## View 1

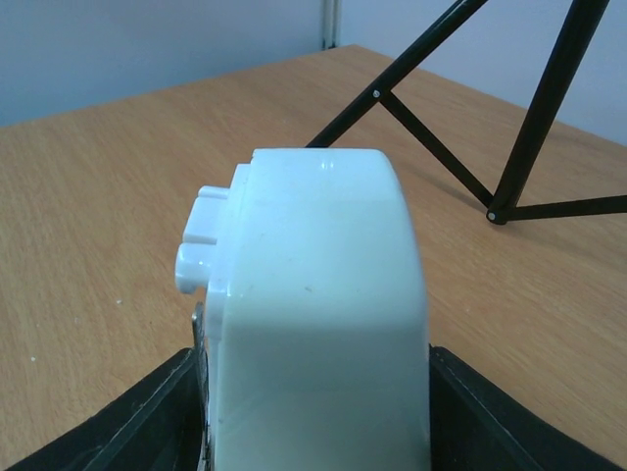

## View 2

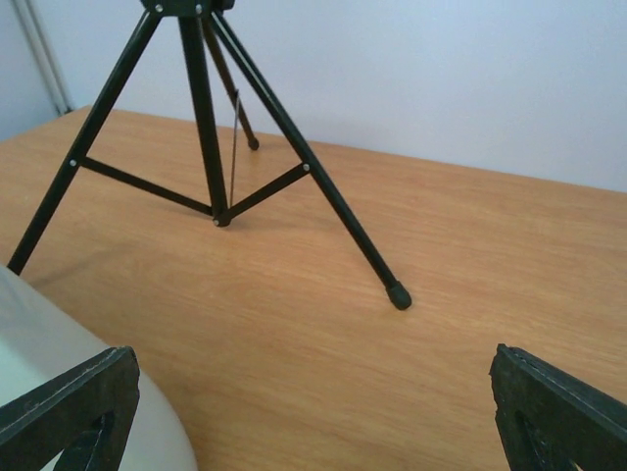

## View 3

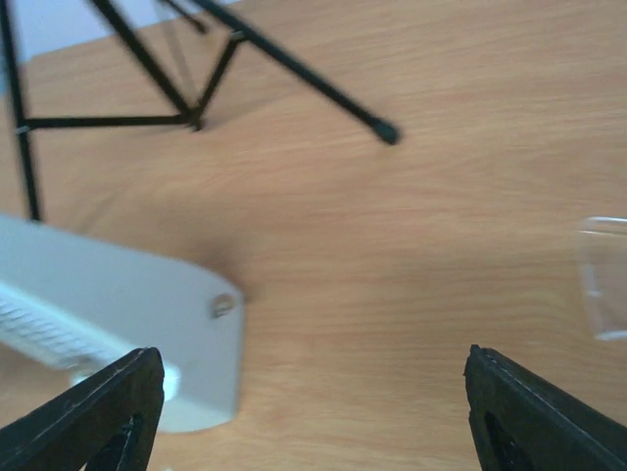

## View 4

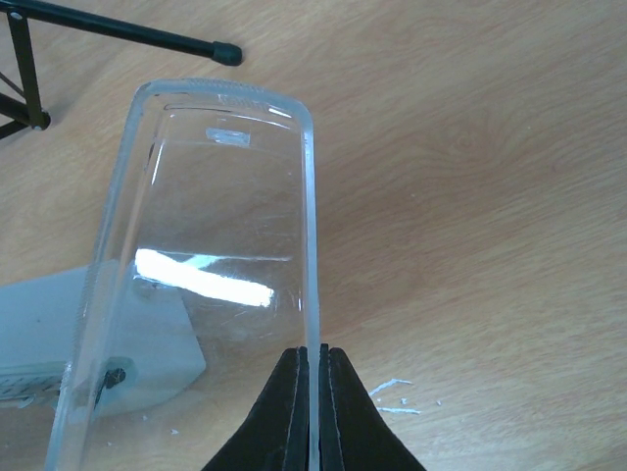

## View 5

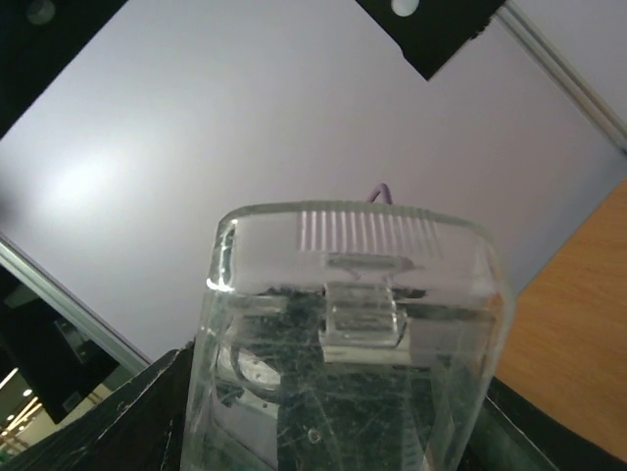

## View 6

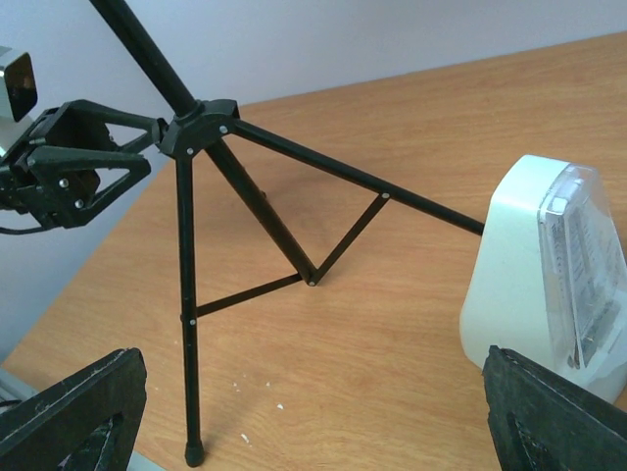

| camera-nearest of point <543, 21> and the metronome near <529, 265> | the metronome near <529, 265> |
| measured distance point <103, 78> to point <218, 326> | 26 inches |
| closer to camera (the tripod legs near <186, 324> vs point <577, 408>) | point <577, 408> |
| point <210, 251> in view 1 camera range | 3 inches |
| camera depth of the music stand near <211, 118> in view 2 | 15 inches |
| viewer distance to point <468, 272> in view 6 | 16 inches |
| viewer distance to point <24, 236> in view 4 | 16 inches |
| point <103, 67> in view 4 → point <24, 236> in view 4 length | 8 inches |
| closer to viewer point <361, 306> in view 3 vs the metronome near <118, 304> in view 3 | the metronome near <118, 304> in view 3 |
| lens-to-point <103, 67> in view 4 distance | 16 inches |
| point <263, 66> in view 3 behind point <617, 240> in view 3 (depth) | 9 inches |
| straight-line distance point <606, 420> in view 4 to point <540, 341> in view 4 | 2 inches |
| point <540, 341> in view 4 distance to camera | 9 inches |
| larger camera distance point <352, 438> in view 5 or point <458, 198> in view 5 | point <458, 198> in view 5 |
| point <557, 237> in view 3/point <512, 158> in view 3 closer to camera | point <557, 237> in view 3 |
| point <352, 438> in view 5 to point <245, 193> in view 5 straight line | 28 inches |
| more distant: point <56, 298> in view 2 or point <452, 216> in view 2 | point <452, 216> in view 2 |
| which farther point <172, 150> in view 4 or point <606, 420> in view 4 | point <172, 150> in view 4 |
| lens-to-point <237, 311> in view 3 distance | 12 inches |
